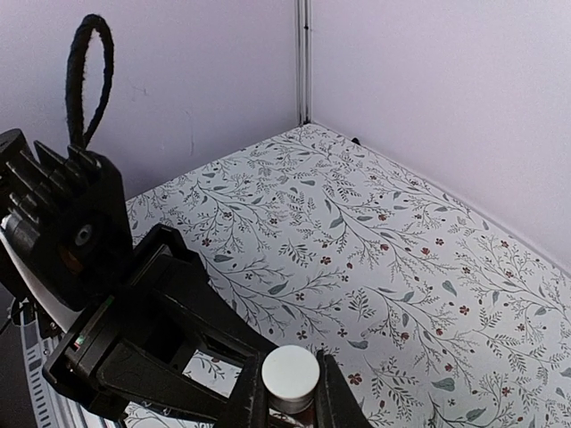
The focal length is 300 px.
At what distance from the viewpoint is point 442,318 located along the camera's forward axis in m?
0.384

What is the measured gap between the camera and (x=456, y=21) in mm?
423

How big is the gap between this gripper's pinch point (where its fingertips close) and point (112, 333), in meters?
0.073

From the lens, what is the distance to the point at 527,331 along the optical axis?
1.123 feet

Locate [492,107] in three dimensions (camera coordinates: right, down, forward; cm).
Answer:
(38.2, -19.4, 45.1)

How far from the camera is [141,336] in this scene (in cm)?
11.5

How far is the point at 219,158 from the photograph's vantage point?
0.802 meters

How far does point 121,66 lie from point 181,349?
1.966 feet

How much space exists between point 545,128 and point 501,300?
305mm

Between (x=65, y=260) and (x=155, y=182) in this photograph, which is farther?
(x=155, y=182)

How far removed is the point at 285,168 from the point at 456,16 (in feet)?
1.591

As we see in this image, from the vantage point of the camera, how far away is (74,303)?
78 millimetres

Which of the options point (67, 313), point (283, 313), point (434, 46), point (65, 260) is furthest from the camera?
point (434, 46)

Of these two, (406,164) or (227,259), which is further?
(406,164)

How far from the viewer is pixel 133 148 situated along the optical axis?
630 millimetres

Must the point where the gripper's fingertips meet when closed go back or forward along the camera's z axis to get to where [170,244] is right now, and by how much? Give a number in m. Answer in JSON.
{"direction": "forward", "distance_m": 0.059}

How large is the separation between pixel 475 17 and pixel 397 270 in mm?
471

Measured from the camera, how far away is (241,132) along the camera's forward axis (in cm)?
80.2

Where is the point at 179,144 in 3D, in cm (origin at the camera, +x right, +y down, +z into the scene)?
(-26.2, -16.7, 70.4)

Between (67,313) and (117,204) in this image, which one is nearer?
(117,204)

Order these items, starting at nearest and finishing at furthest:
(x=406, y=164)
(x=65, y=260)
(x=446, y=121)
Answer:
(x=65, y=260) < (x=446, y=121) < (x=406, y=164)

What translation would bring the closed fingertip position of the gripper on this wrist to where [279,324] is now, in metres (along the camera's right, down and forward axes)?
(-0.011, 0.101, 0.305)

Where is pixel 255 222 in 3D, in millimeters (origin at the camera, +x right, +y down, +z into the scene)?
(-56, 19, 551)

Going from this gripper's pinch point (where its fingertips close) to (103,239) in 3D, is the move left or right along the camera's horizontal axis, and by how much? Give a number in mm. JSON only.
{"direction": "left", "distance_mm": 58}

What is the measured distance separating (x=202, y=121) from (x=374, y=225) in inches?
18.76

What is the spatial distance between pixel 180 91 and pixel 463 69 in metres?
0.601

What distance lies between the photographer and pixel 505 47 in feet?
1.232
